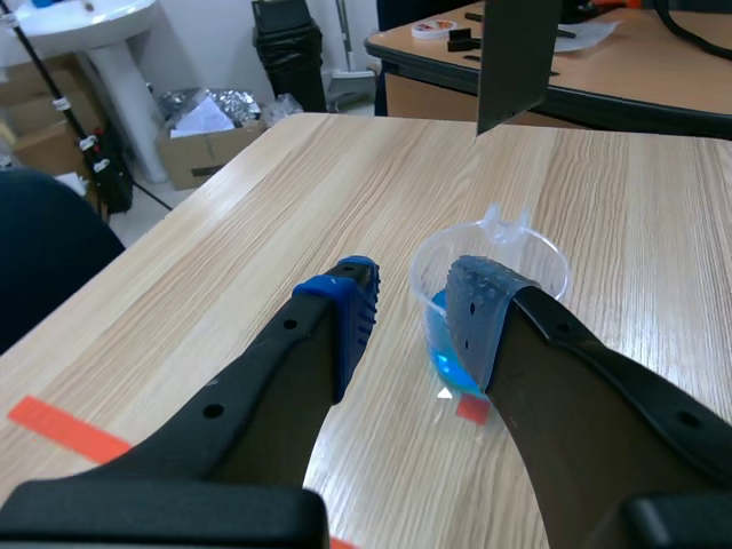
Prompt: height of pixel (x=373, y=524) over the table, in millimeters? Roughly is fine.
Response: 0 millimetres

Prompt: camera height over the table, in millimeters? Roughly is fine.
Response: 270 millimetres

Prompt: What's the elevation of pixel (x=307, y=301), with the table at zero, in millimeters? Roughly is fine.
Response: 192 millimetres

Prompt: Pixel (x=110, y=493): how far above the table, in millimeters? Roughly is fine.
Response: 220 millimetres

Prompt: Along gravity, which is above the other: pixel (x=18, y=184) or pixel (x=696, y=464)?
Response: pixel (x=696, y=464)

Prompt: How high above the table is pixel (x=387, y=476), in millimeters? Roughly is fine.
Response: 0 millimetres

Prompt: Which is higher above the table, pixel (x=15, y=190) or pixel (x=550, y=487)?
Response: pixel (x=550, y=487)

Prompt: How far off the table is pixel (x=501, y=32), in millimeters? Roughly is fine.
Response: 221 millimetres

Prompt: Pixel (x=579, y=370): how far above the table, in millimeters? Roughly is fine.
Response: 192 millimetres

